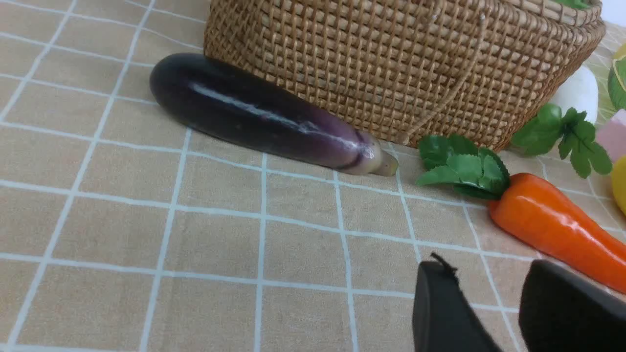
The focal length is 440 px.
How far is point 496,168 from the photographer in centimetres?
28.6

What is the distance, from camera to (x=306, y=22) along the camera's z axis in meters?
0.262

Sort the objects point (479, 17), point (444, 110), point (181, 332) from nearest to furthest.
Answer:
point (181, 332) < point (479, 17) < point (444, 110)

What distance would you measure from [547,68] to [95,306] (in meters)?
0.285

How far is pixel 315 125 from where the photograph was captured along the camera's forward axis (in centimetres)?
26.7

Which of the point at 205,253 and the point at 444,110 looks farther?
the point at 444,110

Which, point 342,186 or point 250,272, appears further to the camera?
point 342,186

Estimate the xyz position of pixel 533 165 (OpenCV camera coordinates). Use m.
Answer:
(0.187, -0.013, 0.383)

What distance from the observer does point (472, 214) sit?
0.312 metres

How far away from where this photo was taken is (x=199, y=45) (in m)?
0.343

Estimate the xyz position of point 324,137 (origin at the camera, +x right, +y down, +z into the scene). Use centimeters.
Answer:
(0.5, -2.7, 26.9)

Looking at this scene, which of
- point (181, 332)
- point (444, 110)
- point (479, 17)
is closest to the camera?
point (181, 332)

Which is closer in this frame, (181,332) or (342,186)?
(181,332)

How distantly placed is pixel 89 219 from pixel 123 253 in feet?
0.083

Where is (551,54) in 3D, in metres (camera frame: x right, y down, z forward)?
(0.145, -0.078, 0.273)

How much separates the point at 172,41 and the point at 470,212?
254 mm

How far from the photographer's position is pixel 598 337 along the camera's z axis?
8.9 cm

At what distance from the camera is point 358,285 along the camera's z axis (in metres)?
0.240

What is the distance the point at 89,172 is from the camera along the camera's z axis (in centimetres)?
23.4

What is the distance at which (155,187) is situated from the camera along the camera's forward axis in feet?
0.790

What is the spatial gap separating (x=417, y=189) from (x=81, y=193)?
8.21 inches

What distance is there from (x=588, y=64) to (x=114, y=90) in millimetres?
620

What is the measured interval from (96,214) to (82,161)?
0.037 metres
